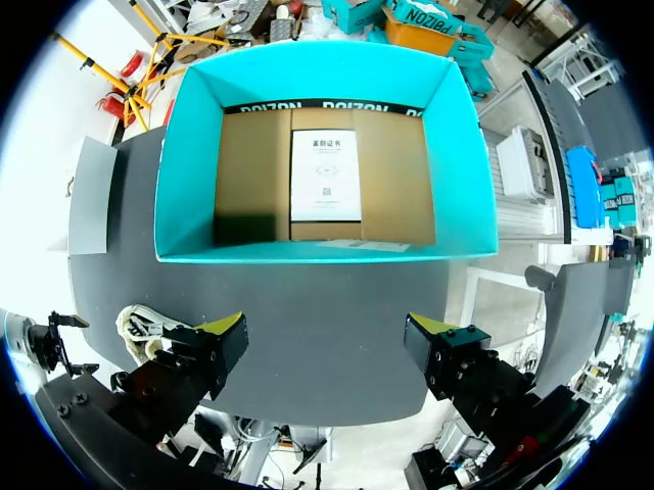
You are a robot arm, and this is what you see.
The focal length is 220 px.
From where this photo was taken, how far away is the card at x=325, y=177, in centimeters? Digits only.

34.6

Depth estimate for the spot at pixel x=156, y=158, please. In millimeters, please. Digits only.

343

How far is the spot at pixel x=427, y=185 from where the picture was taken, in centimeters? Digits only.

34.7

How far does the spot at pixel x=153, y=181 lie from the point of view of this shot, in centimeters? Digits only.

34.3

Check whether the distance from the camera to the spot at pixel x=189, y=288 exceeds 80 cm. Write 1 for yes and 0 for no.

0

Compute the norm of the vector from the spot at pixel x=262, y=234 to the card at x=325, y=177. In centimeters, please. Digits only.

14.1

